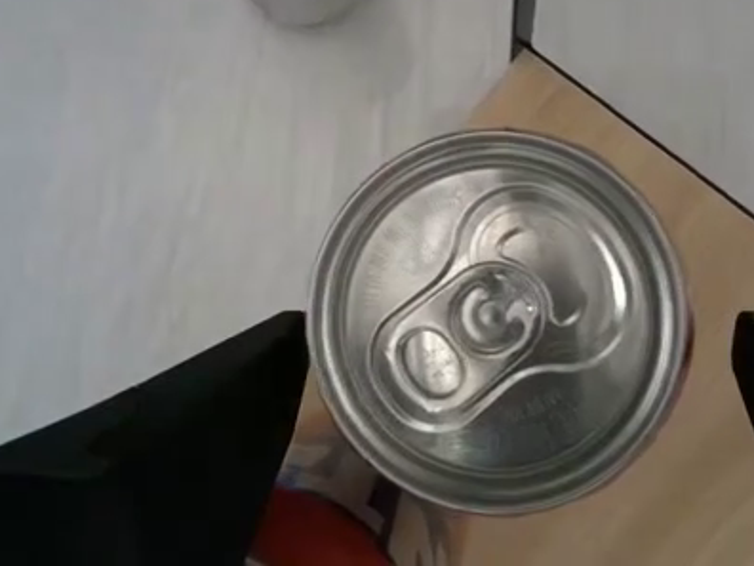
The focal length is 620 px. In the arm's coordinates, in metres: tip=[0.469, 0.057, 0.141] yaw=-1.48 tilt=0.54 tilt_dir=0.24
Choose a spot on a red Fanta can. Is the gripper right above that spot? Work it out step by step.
Red Fanta can: pixel (492, 319)
Spot straight below the gripper: (515, 336)
Offset right in the image ≈ -0.004 m
Offset up in the image ≈ 0.002 m
Image right, in the arm's axes = (cos(yaw), sin(yaw)) = (cos(-1.48), sin(-1.48)) = (0.091, -0.996)
Image up, in the arm's axes = (-sin(yaw), cos(yaw)) = (0.996, 0.091)
Move = offset right × image right + offset up × image up = -0.004 × (0.091, -0.996) + 0.002 × (0.996, 0.091) = (0.002, 0.004) m
Target = tip + move = (0.469, 0.057) + (0.002, 0.004) = (0.471, 0.061) m
Length of the move = √(0.002² + 0.004²) = 0.004 m
Lined up (within 0.02 m)? 0.004 < 0.02, so yes
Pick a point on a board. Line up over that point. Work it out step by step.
Board: pixel (749, 269)
Spot straight below the gripper: (515, 336)
Offset right in the image ≈ 0.074 m
Offset up in the image ≈ 0.022 m
Image right, in the arm's axes = (cos(yaw), sin(yaw)) = (cos(-1.48), sin(-1.48)) = (0.091, -0.996)
Image up, in the arm's axes = (-sin(yaw), cos(yaw)) = (0.996, 0.091)
Move = offset right × image right + offset up × image up = 0.074 × (0.091, -0.996) + 0.022 × (0.996, 0.091) = (0.029, -0.072) m
Target = tip + move = (0.469, 0.057) + (0.029, -0.072) = (0.498, -0.015) m
Length of the move = √(0.029² + (-0.072)²) = 0.078 m
Lined up before moving (within 0.02 m)? 0.078 ≥ 0.02, so no
